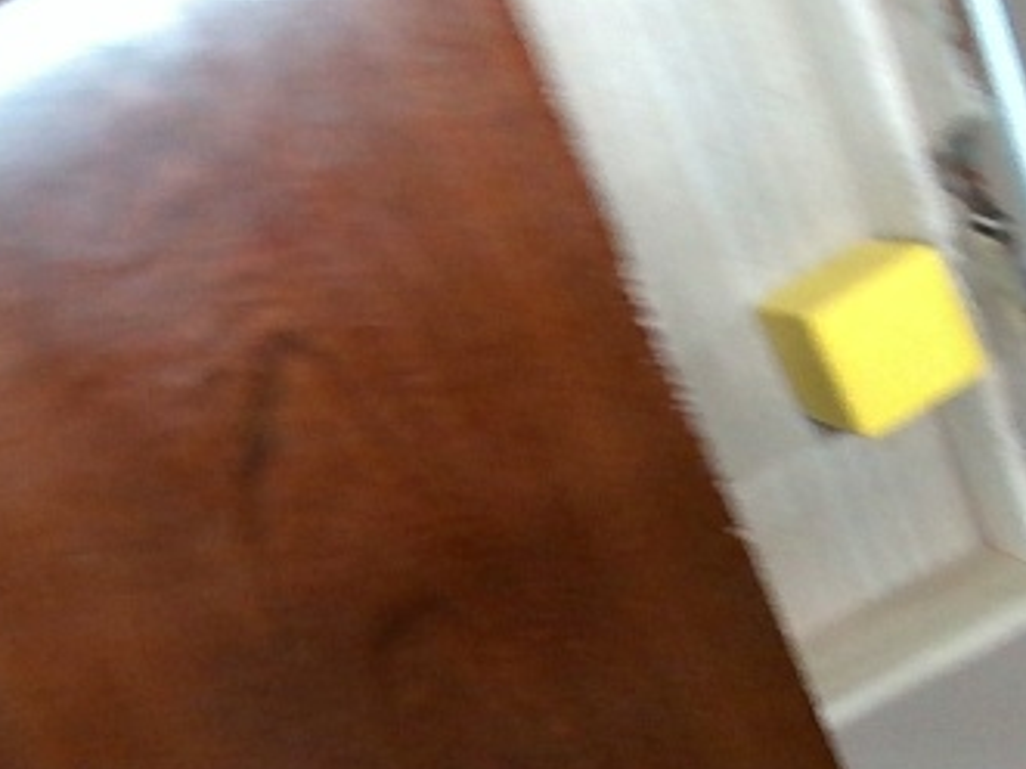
Prompt: How much is the width of the yellow block, in inches? Leave out the unit.
Response: 2.5

Prompt: From this vantage point, how far off is the yellow block, in inches? Leave out the unit.
Response: 16.0

